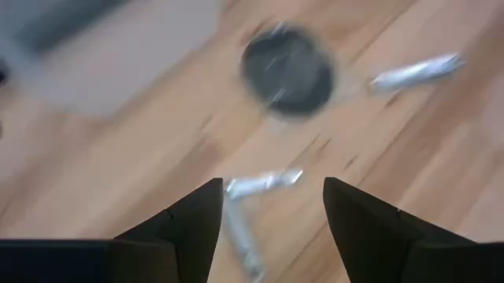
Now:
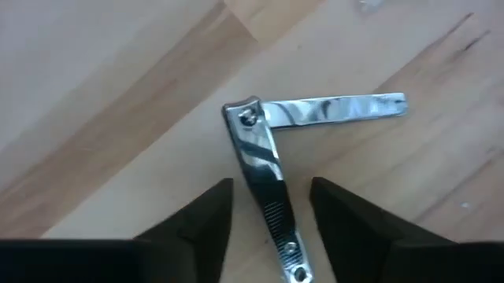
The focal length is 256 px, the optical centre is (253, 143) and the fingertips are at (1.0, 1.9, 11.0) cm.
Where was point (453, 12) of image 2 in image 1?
[316, 130]
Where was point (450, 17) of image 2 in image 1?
[314, 132]
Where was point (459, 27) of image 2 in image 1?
[319, 135]
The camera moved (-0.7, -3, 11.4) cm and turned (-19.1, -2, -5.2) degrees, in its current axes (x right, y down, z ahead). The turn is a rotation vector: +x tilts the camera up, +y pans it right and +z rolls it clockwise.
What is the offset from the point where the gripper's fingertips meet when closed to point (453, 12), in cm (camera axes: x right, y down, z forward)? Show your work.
In image 1: (316, 130)
Lens distortion: small
With the camera's turn undone = (316, 130) rotated by (19.1, 2, 5.2) degrees = (336, 46)
Disparity in x = 336 - 453 = -117 px
Pixels from centre = 336 - 253 = 83 px
Depth = (focal length * move right - pixels from centre * move ahead) / disparity = (256 * (-0.7) - 83 * 11.4) / (-117) = (-179.2 - 946.2) / (-117) = -1125.4 / (-117) = 9.6 cm
Right of the camera: about 7.6 cm
Down from the camera: about -5.0 cm
From the fingertips = (right, down, depth) - fingertips = (7.6, -5.0, 9.6) - (1.0, 1.9, 11.0) = (6.6, -6.9, -1.4) cm
Between the fingers? no
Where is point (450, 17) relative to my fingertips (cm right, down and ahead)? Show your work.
In image 1: (314, 132)
Lens distortion: small
With the camera's turn undone = (314, 132) rotated by (19.1, 2, 5.2) degrees = (333, 48)
Disparity in x = 333 - 450 = -117 px
Pixels from centre = 333 - 253 = 80 px
Depth = (focal length * move right - pixels from centre * move ahead) / disparity = (256 * (-0.7) - 80 * 11.4) / (-117) = (-179.2 - 912) / (-117) = -1091.2 / (-117) = 9.3 cm
Right of the camera: about 7.3 cm
Down from the camera: about -4.7 cm
From the fingertips = (right, down, depth) - fingertips = (7.3, -4.7, 9.3) - (1.0, 1.9, 11.0) = (6.3, -6.6, -1.7) cm
Between the fingers? no
